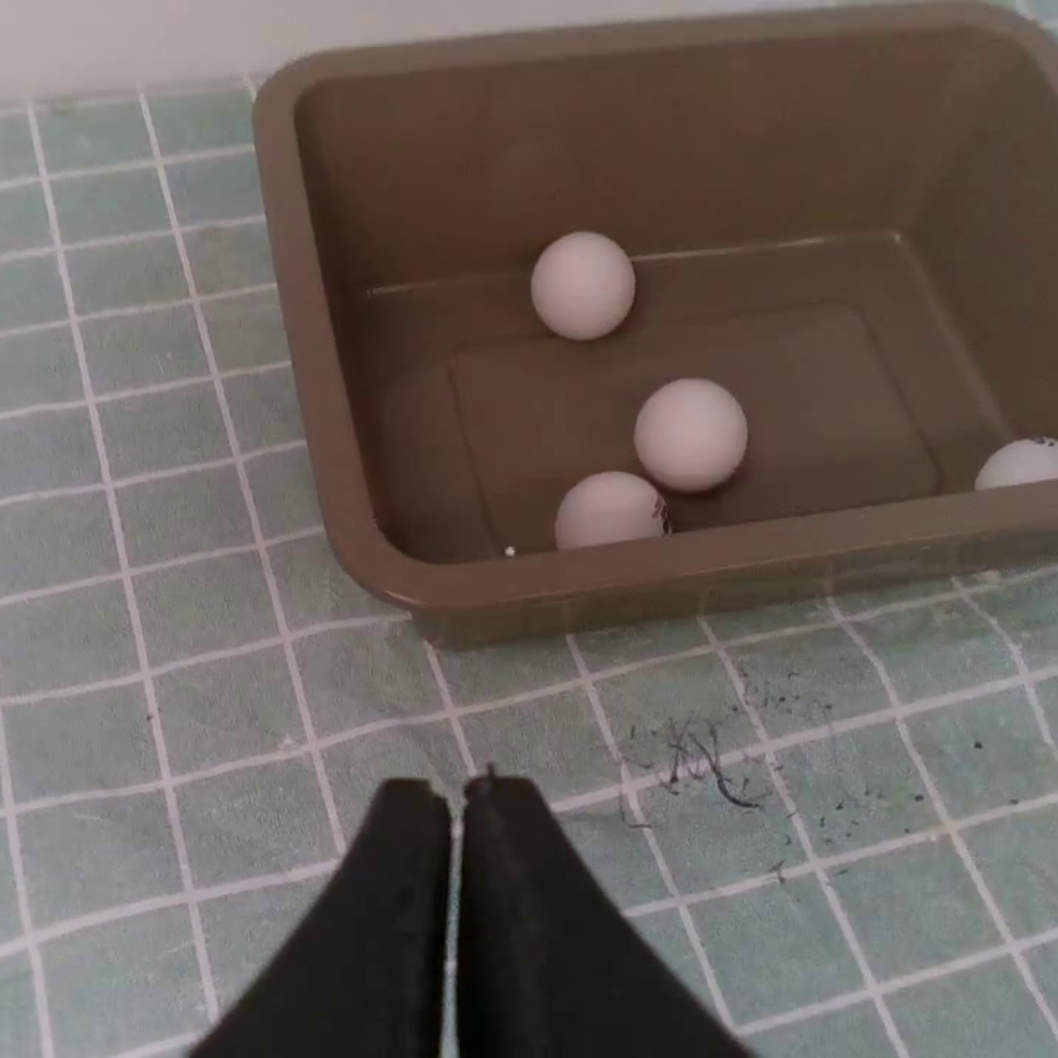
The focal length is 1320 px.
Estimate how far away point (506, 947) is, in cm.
8.9
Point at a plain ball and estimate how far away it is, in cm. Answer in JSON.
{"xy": [584, 269], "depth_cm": 50.4}
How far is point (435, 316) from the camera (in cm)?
53.0
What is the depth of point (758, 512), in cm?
48.8
